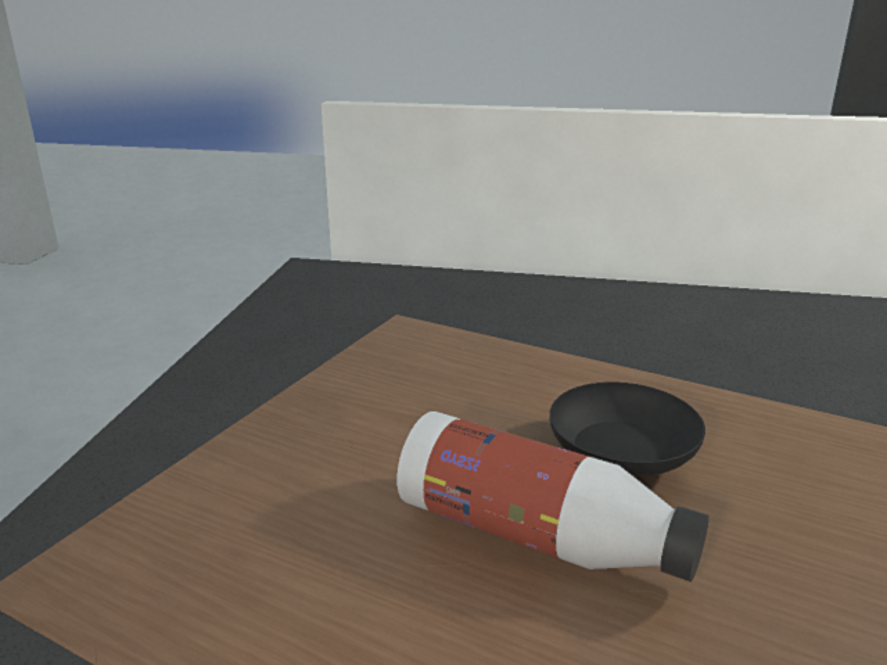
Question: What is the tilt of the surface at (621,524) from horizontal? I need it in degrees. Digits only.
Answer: 57

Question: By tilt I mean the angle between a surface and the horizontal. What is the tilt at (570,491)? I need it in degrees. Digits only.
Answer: 37

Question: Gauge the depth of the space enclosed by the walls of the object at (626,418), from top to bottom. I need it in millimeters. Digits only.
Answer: 19

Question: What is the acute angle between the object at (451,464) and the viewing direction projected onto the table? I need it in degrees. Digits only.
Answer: 60

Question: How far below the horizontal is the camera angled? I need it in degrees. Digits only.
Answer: 25

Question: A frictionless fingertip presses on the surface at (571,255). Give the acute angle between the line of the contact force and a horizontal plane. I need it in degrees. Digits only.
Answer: 0

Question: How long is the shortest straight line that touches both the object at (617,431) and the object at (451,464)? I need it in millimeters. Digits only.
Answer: 20

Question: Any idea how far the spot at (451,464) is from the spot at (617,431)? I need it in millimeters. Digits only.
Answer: 133

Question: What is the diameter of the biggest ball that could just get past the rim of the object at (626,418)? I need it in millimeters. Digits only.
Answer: 83

